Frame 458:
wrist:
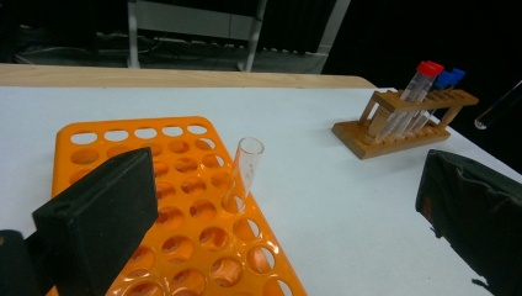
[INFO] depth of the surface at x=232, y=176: 7 inches
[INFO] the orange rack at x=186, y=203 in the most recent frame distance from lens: 7 inches
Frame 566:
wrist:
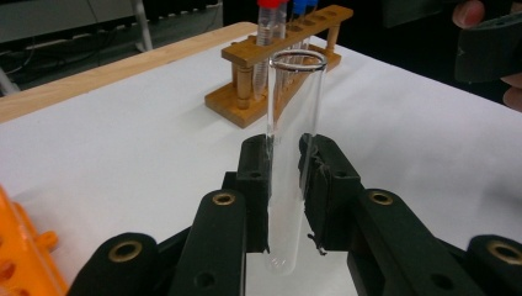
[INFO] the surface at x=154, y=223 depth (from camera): 9 inches
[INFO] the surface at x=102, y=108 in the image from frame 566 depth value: 13 inches
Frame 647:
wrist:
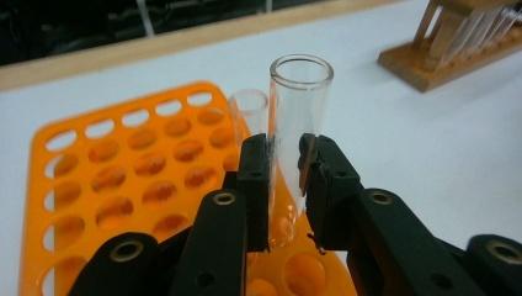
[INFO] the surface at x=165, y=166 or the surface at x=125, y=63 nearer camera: the surface at x=165, y=166
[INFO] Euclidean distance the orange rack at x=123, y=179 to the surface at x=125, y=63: 10 inches
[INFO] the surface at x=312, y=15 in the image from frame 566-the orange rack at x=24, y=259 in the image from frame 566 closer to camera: the orange rack at x=24, y=259 in the image from frame 566
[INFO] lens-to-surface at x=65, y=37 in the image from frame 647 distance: 63 inches
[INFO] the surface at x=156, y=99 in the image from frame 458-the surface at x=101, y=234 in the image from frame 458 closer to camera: the surface at x=101, y=234 in the image from frame 458
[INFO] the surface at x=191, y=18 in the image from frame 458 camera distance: 62 inches
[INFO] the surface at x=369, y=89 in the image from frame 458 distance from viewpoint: 24 inches
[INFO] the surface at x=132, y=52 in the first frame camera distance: 60 inches
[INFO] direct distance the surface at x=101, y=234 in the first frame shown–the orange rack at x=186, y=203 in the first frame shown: 5 inches
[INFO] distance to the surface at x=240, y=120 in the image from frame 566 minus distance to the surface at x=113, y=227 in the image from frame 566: 4 inches
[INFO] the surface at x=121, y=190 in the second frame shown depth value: 10 inches
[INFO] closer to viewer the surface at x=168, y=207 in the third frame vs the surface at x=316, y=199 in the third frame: the surface at x=316, y=199 in the third frame
